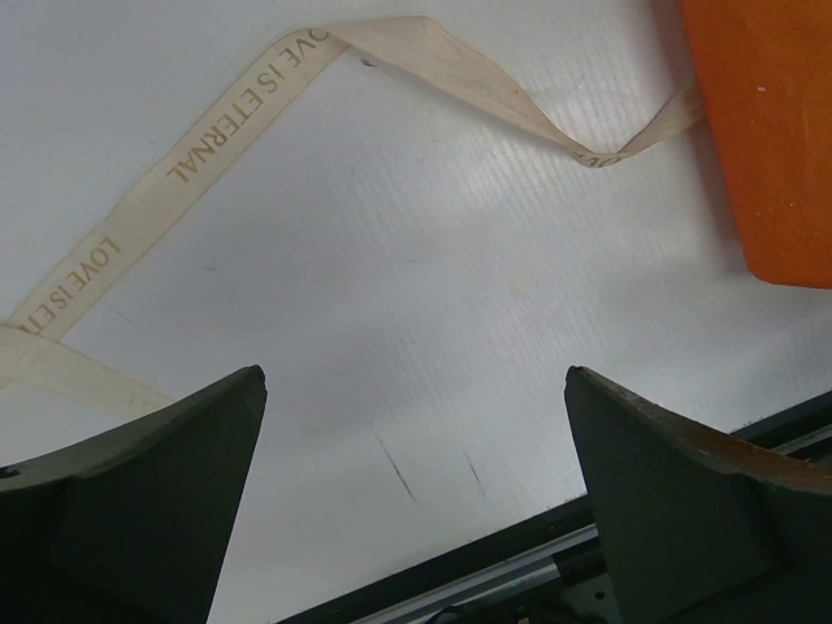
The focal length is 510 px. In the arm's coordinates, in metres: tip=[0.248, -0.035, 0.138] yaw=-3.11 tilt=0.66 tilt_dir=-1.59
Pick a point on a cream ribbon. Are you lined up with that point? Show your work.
Cream ribbon: pixel (411, 44)
Going straight down, the gripper lands at: (410, 297)
Offset right in the image ~ 0.002 m
Offset up in the image ~ 0.123 m
Image right, in the arm's axes = (cos(yaw), sin(yaw)) = (cos(-3.11), sin(-3.11)) = (-1.000, -0.032)
Image up, in the arm's axes = (-sin(yaw), cos(yaw)) = (0.032, -1.000)
Move = offset right * image right + offset up * image up = 0.002 * (-1.000, -0.032) + 0.123 * (0.032, -1.000) = (0.002, -0.123) m
New position = tip + move = (0.248, -0.035) + (0.002, -0.123) = (0.250, -0.158) m
Length of the move = sqrt(0.002**2 + (-0.123)**2) = 0.123 m
Lined up (within 0.02 m)? 0.123 >= 0.02, so no
